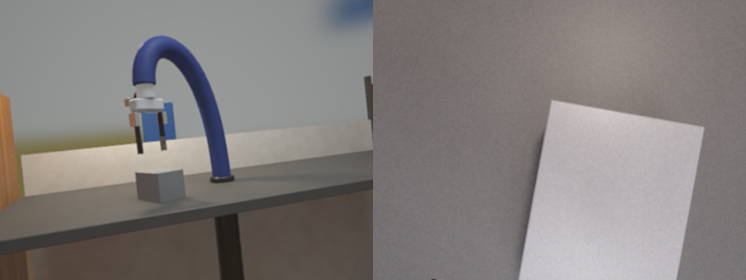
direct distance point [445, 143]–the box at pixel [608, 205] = 6in
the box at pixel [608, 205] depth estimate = 8in
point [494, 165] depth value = 11in
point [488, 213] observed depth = 11in
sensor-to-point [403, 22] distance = 11in
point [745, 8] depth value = 11in
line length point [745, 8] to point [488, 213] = 10in
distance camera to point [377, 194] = 11in
